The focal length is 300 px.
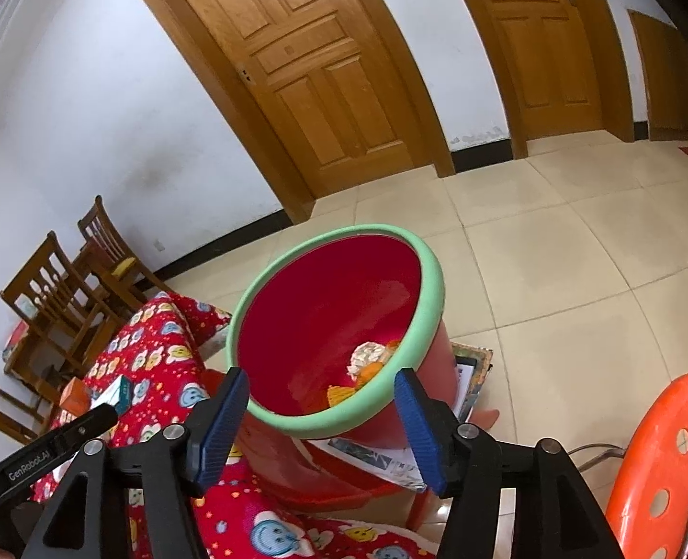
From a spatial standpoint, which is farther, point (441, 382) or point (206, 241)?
point (206, 241)

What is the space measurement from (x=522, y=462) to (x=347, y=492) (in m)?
0.28

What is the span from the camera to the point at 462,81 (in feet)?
3.54

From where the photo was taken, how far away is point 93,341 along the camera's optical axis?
38.89 inches

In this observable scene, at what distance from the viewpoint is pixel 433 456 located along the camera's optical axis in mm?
68

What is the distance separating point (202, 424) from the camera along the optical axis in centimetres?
7.2

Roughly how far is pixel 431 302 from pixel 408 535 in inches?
8.23

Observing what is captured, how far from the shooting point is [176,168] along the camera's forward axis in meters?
1.52

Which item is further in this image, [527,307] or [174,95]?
[174,95]

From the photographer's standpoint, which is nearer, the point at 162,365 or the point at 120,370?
the point at 162,365

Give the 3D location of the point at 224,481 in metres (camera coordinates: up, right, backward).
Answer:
(-0.135, -0.079, -0.153)

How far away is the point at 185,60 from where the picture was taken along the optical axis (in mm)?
1045

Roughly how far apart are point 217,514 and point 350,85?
67.20 inches

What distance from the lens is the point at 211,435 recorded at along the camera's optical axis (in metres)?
0.07

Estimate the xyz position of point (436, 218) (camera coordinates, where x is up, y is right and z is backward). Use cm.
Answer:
(26.3, 39.9, -121.8)

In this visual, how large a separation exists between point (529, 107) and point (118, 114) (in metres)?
2.43

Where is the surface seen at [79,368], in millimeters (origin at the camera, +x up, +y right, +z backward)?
(-381, -1175, -876)

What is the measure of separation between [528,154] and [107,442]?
1.86 meters

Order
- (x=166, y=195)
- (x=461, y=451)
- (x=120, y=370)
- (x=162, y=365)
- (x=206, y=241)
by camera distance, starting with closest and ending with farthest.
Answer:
1. (x=461, y=451)
2. (x=162, y=365)
3. (x=120, y=370)
4. (x=166, y=195)
5. (x=206, y=241)

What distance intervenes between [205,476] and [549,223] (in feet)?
3.98

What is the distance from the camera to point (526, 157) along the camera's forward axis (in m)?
1.27

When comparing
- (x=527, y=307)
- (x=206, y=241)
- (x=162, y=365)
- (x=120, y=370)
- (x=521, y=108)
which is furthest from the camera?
(x=206, y=241)

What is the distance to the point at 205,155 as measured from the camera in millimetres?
1465
